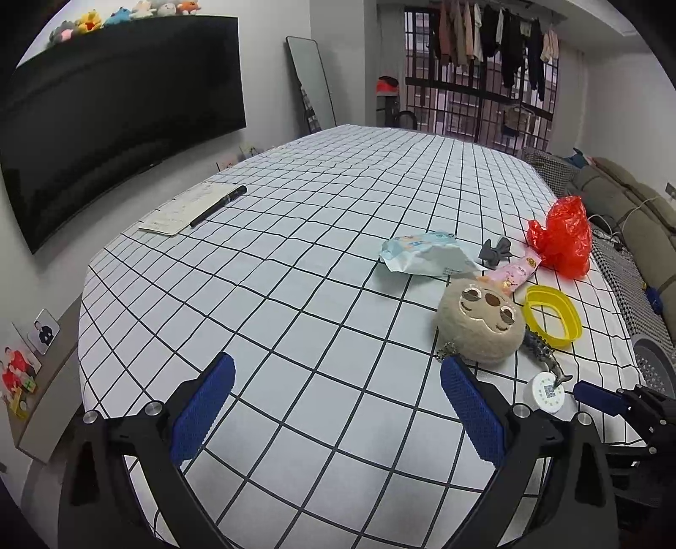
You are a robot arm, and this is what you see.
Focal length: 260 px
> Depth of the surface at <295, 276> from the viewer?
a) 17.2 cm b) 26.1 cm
b
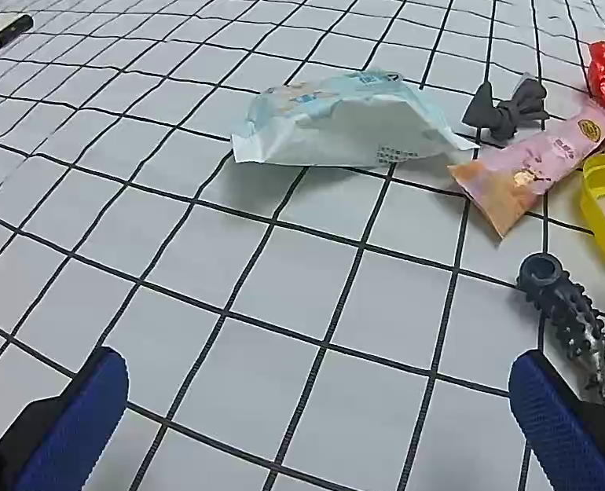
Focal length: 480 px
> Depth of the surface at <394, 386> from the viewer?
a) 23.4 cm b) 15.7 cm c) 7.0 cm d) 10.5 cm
b
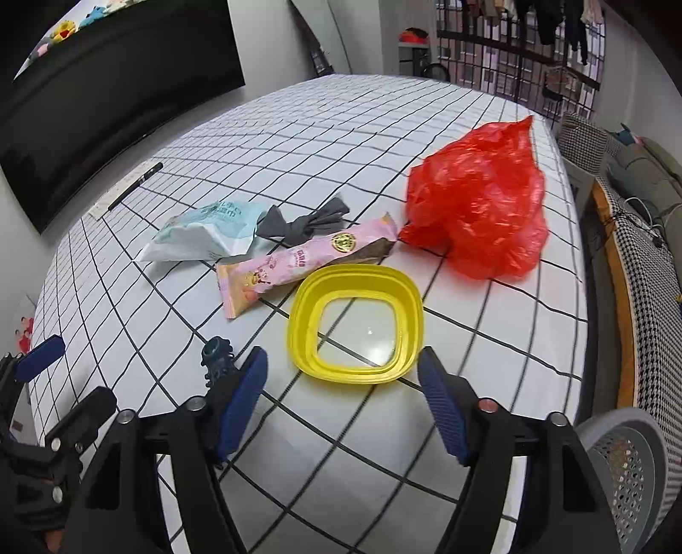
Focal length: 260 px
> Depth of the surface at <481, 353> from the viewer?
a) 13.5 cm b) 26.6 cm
a
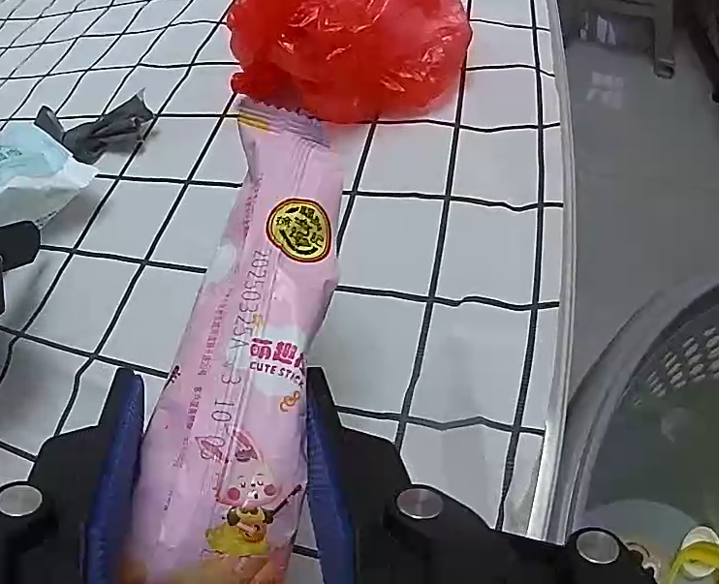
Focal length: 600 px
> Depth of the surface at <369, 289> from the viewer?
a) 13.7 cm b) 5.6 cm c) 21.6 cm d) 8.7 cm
c
